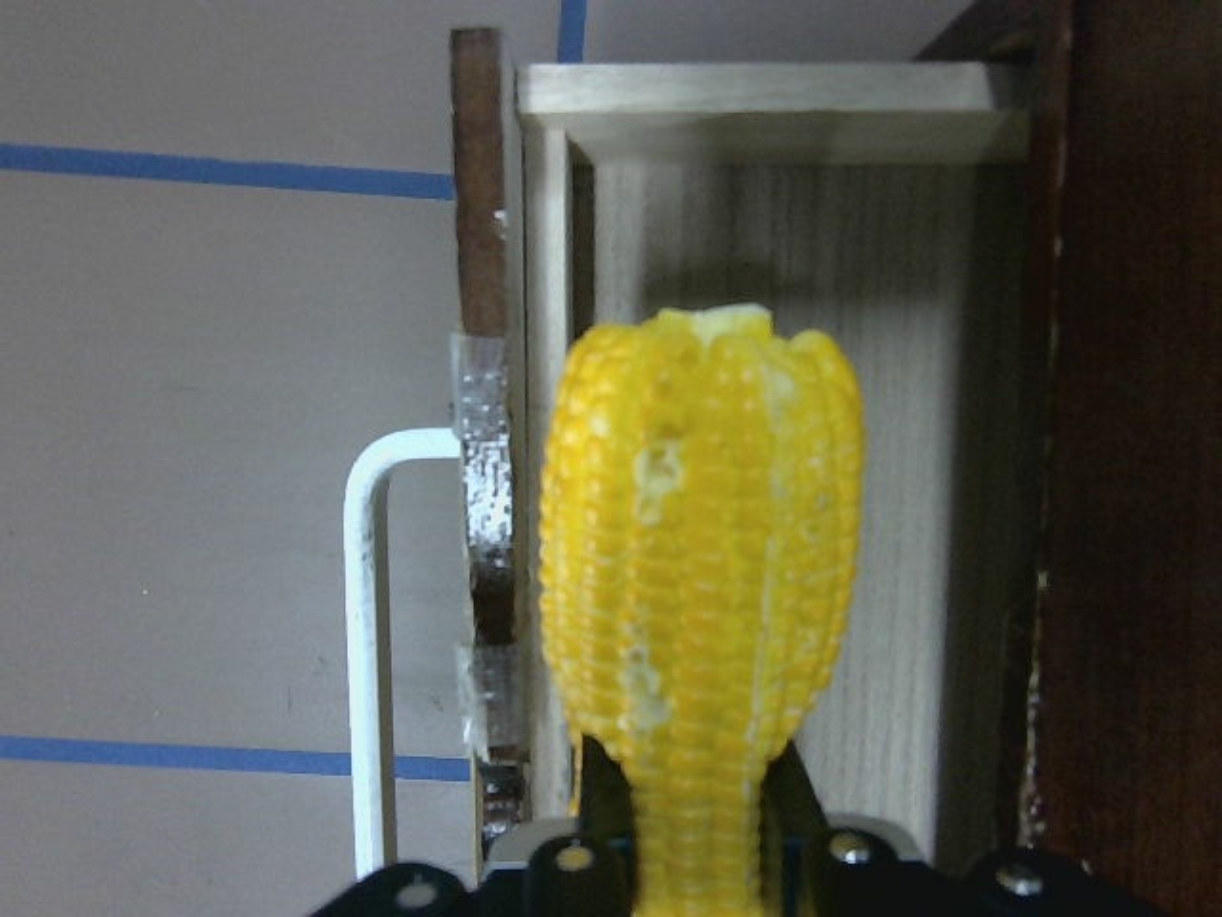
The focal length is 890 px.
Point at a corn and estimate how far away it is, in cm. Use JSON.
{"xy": [701, 469], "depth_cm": 11.8}
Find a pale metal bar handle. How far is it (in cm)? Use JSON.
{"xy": [371, 717], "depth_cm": 21.9}
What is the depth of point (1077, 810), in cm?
16.1
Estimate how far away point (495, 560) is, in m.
0.171
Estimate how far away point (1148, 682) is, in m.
0.157
